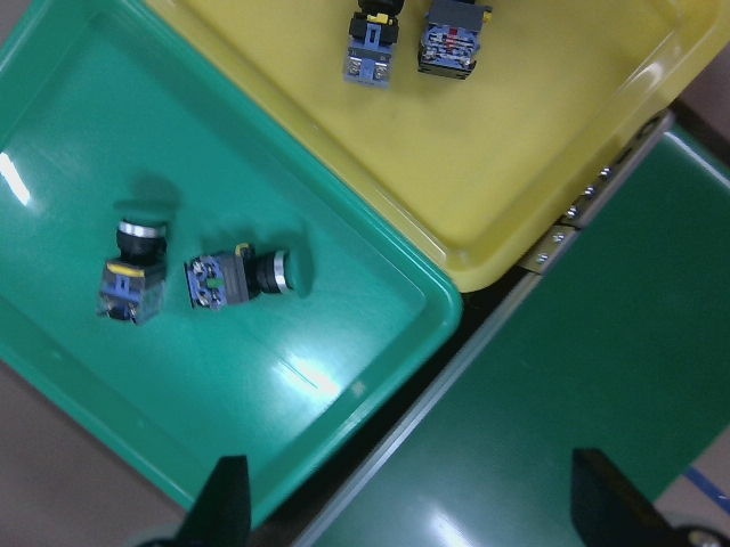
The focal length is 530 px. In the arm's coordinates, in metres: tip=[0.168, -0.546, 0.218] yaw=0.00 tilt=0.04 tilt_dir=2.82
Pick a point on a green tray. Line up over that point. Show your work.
Green tray: pixel (120, 122)
Where the gripper would land: (395, 324)
Error right in the image: about -0.182 m
Error up in the image: about 0.144 m
Image right, in the arm's axes = (cos(yaw), sin(yaw)) = (cos(0.00), sin(0.00)) = (1.000, 0.000)
Image up, in the arm's axes = (-sin(yaw), cos(yaw)) = (0.000, 1.000)
Move = error right * image right + error up * image up = -0.182 * (1.000, 0.000) + 0.144 * (0.000, 1.000) = (-0.182, 0.144) m
New position = tip + move = (0.168, -0.546) + (-0.182, 0.144) = (-0.014, -0.402) m
Distance to move = sqrt((-0.182)^2 + 0.144^2) = 0.232 m
Lined up before moving (within 0.02 m)? 0.232 >= 0.02, so no
